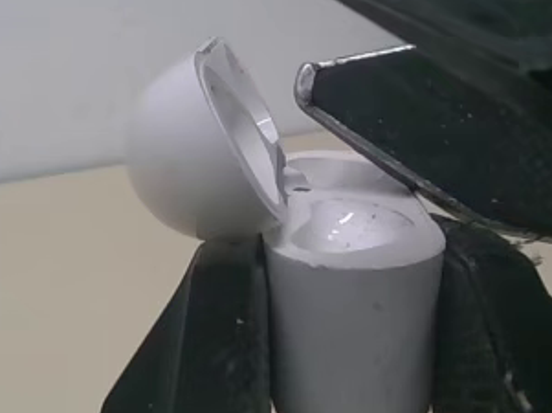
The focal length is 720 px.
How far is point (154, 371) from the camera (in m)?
0.07
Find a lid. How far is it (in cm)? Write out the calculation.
Position in the image: (204, 160)
Endpoints: (163, 73), (244, 234)
Size in pixels = √((244 − 163)² + (234 − 73)²) = 180 px
True size ≈ 2.0 cm
Distance from the camera = focal length × true size ÷ size in pixels = 720 × 2.0 ÷ 180 = 8.0 cm
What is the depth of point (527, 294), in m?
0.07
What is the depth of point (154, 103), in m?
0.08
